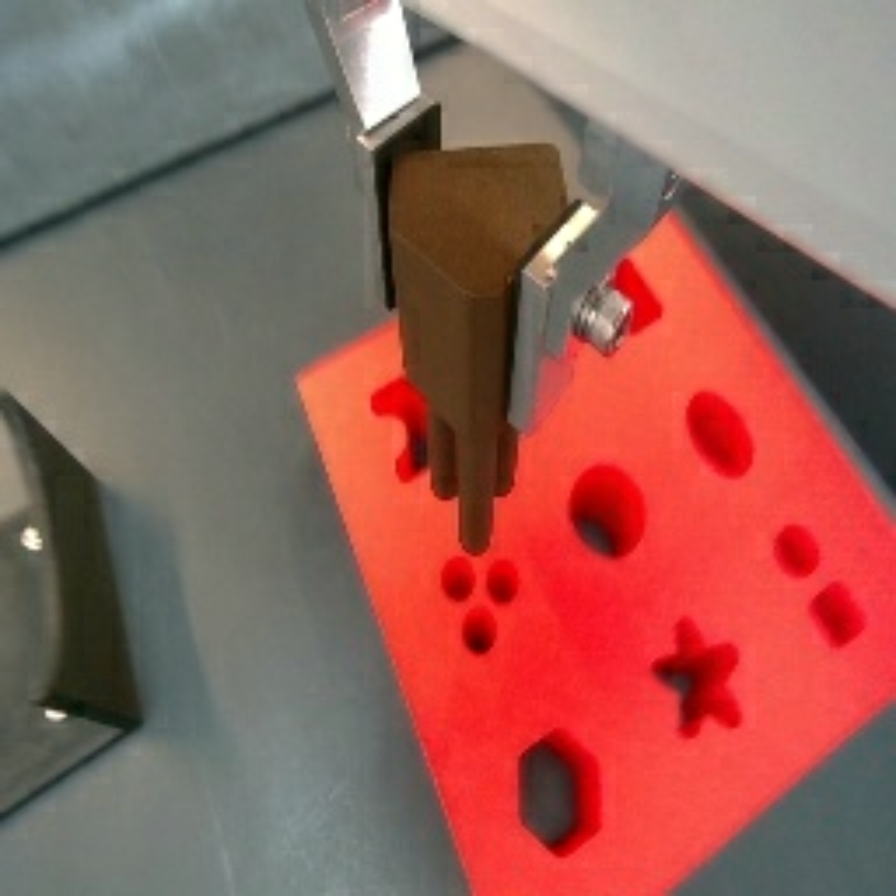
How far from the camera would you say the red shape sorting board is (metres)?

0.242

